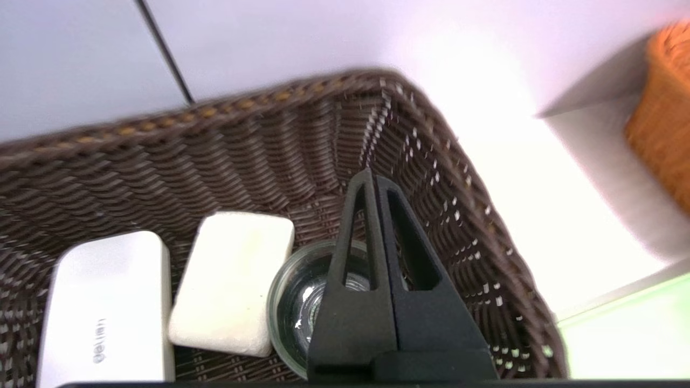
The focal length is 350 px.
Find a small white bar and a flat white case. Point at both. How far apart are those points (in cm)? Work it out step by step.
Small white bar: pixel (231, 282), depth ≈ 20.8 cm
Flat white case: pixel (104, 309), depth ≈ 19.5 cm
Difference in the image plane ≈ 6.9 cm
Depth difference = 20.8 - 19.5 = 1.3 cm
Straight-line distance = √(difference in the image plane² + depth difference²) = √(6.9² + 1.3²) = 7.0 cm
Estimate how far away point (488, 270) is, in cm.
16.4
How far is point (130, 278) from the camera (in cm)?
20.4
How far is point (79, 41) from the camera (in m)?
0.145
